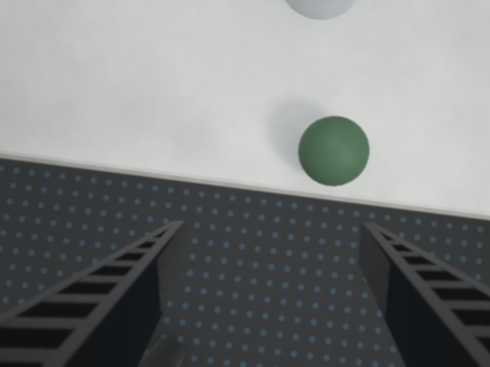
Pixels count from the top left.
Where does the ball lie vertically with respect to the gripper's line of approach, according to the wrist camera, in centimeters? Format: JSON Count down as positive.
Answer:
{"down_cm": -2.7}
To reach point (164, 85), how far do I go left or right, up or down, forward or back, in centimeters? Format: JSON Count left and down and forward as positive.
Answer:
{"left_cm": 7.4, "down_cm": -6.4, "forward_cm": 12.2}
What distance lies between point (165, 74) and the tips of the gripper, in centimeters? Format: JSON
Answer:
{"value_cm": 16.1}
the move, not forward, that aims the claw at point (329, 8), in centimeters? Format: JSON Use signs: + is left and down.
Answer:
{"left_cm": -3.6, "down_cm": -11.2}
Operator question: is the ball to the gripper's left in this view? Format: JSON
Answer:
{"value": false}
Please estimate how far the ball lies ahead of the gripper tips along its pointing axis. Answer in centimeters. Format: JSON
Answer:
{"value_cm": 6.8}
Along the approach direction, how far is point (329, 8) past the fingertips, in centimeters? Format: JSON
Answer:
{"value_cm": 12.7}
